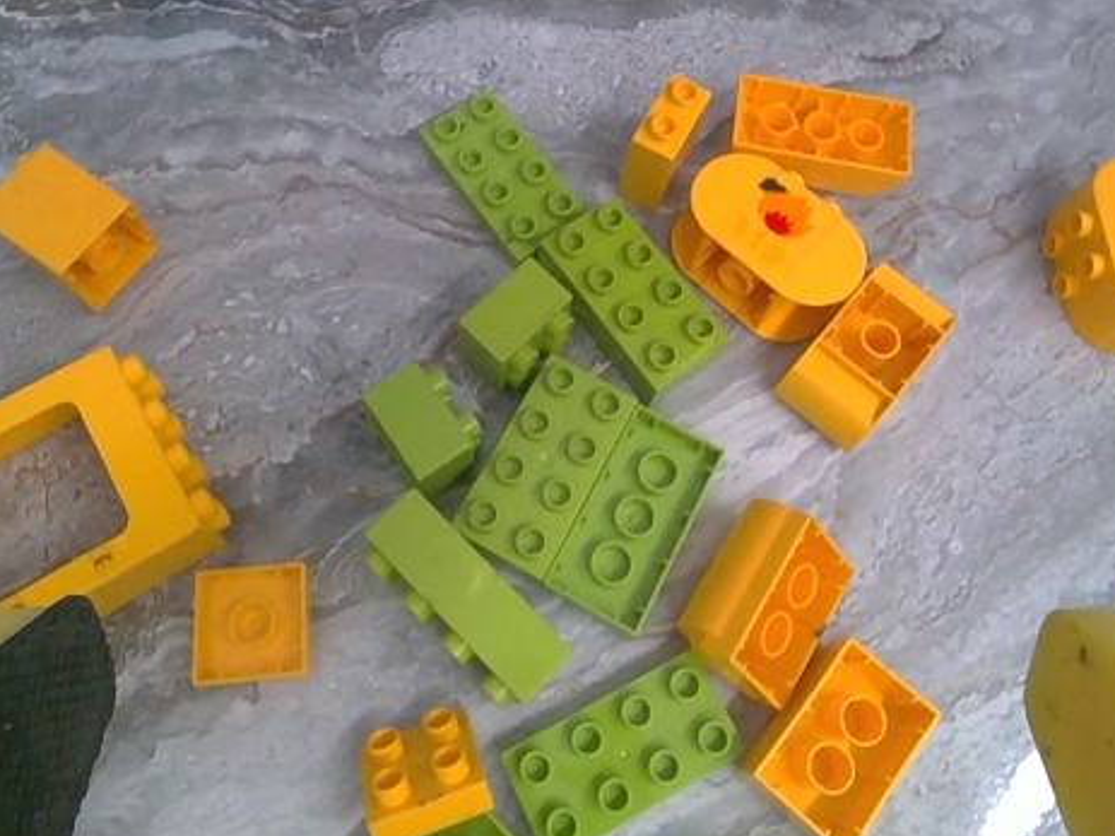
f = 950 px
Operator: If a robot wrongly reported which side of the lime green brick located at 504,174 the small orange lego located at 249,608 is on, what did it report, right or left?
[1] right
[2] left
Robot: 1
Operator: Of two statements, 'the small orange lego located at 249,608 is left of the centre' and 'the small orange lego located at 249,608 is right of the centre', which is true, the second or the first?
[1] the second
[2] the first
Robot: 2
